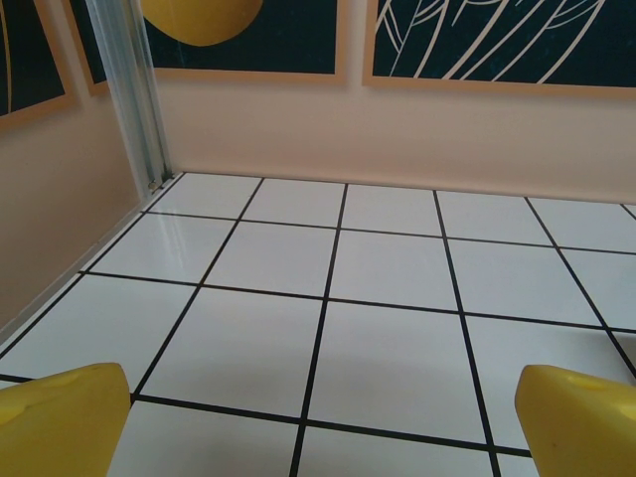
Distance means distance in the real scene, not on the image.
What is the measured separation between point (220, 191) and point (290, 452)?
0.306 metres

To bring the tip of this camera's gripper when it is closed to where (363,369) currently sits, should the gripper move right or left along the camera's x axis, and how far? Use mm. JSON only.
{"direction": "right", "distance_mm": 28}

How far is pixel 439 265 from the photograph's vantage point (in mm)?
332

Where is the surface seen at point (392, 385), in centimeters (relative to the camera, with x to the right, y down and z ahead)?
(4.6, 8.7, 23.5)

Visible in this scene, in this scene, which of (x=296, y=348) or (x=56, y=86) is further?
(x=56, y=86)

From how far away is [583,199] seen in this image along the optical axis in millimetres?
450

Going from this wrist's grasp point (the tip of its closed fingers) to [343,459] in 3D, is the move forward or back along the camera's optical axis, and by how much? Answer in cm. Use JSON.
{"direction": "forward", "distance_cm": 10.4}

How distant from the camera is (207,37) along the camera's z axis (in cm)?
43.5

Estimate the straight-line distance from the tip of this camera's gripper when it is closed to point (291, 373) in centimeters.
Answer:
15.7

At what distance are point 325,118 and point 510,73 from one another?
0.203 metres

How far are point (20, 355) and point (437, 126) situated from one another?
0.436 metres

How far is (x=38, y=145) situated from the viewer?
0.345 m

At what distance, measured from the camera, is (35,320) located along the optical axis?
0.276 metres

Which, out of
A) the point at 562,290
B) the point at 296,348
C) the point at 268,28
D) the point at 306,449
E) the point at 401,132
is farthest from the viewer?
the point at 401,132

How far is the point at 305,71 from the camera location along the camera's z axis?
0.439 metres

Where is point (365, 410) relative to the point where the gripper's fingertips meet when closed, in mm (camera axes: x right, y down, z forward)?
(26, 62, 127)

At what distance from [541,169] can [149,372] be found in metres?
0.454

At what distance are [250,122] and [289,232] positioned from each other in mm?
181

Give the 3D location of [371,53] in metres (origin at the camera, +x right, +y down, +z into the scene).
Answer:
(0.059, -0.201, 0.419)

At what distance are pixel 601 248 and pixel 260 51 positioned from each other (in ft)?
1.300

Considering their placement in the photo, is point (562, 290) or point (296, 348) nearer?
point (296, 348)

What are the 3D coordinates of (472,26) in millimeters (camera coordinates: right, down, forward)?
(157, -216, 392)

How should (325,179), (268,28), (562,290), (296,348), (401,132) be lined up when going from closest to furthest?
(296,348) < (562,290) < (268,28) < (401,132) < (325,179)

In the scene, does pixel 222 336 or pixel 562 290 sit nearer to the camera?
pixel 222 336

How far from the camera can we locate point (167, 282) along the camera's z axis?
31.2cm

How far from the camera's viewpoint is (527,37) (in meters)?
0.390

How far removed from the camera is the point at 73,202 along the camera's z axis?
0.382m
